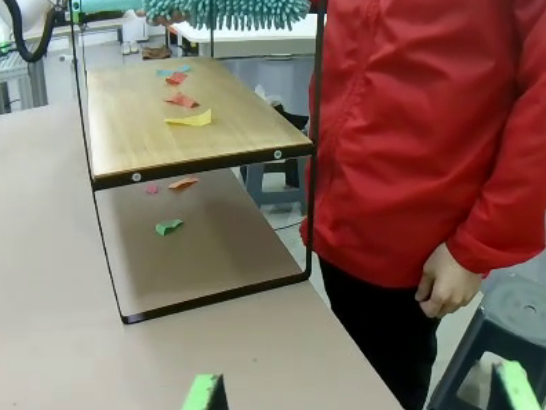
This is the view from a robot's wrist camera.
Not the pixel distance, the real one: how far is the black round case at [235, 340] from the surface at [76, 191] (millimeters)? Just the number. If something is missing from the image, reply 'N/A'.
N/A

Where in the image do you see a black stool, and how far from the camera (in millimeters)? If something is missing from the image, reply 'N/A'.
[516, 322], 1103 mm

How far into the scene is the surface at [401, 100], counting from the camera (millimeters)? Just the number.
534

